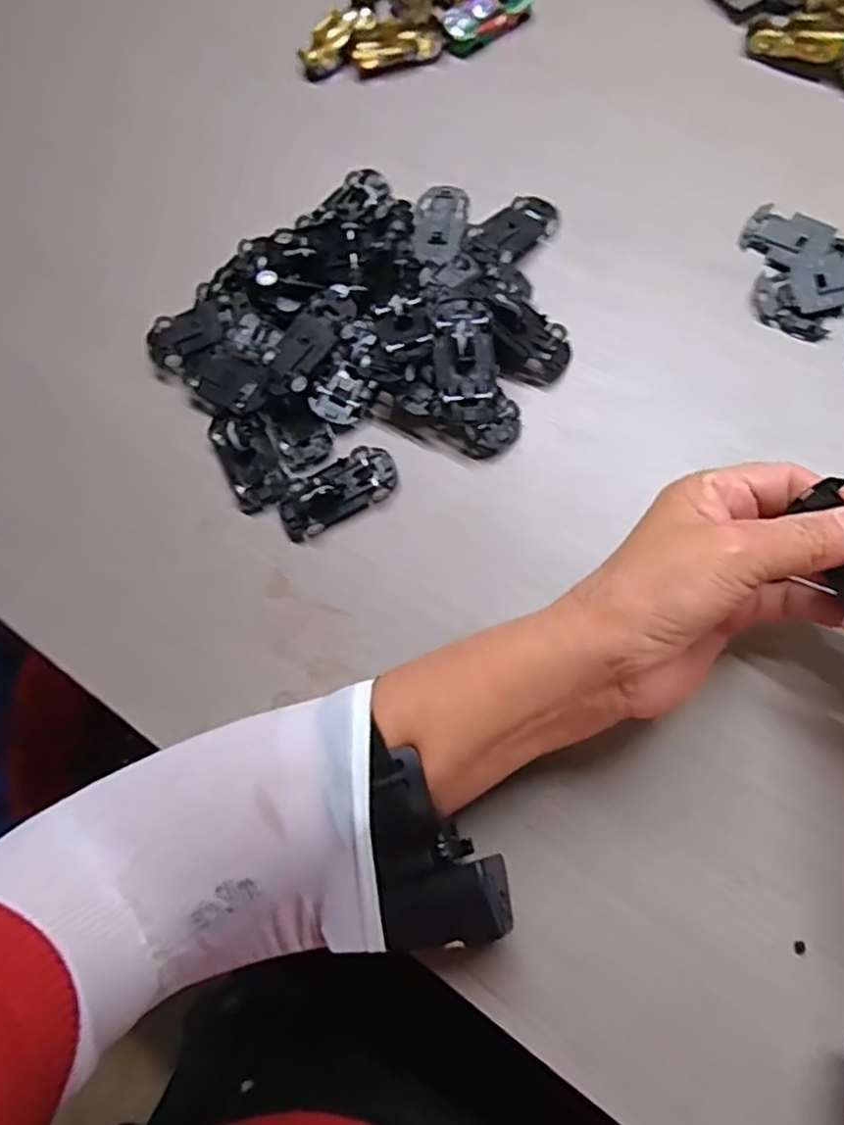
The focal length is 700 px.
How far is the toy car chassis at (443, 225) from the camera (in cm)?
40.7
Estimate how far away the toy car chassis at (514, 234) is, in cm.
40.3
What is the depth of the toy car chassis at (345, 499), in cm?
36.4
